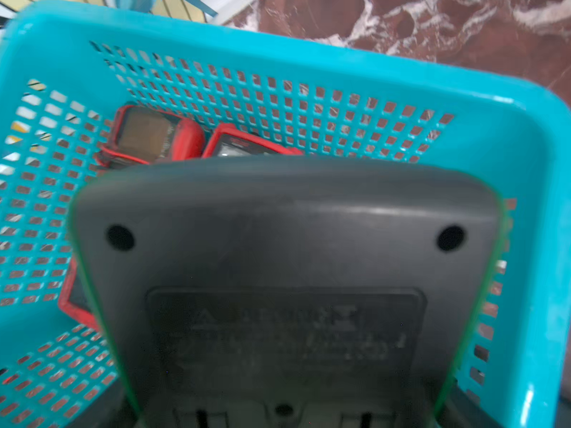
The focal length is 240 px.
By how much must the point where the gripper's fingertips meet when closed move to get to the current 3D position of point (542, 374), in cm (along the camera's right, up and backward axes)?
(11.4, -1.6, -1.3)

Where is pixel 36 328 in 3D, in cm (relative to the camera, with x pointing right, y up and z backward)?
(-20.2, -8.7, -19.1)

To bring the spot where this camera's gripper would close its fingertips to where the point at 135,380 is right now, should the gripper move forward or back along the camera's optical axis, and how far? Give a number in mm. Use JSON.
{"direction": "back", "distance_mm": 40}

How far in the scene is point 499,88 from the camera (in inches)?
5.11

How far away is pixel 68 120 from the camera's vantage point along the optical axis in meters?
0.20

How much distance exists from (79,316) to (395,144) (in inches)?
11.44

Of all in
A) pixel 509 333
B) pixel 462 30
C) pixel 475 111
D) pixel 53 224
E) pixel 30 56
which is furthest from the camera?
pixel 462 30

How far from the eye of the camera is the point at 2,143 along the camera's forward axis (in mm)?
161

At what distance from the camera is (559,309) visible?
11.1cm

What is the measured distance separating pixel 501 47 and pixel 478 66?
1.05 inches

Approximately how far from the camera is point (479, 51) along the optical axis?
0.23 m

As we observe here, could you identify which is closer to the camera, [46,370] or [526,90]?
[526,90]

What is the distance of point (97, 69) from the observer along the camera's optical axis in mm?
185

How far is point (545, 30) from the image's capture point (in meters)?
0.23

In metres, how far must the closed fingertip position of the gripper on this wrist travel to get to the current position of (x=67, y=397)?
0.19

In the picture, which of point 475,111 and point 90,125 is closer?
point 475,111

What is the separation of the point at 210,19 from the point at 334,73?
9.42 inches

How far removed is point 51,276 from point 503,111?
1.146 ft

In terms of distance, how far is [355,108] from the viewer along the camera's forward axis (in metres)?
0.16

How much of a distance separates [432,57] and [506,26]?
71 millimetres

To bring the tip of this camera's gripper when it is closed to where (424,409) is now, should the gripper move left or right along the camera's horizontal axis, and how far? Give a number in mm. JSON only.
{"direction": "right", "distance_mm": 36}

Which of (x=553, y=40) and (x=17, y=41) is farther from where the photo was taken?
(x=553, y=40)

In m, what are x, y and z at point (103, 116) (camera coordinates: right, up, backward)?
(-0.167, 0.083, -0.215)

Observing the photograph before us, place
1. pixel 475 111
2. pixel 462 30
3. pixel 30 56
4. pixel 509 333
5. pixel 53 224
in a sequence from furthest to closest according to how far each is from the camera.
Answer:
pixel 462 30 → pixel 53 224 → pixel 30 56 → pixel 475 111 → pixel 509 333

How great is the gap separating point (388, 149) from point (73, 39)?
0.24 metres

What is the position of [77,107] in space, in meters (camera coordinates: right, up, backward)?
(-0.178, 0.085, -0.201)

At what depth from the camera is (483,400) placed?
0.12 meters
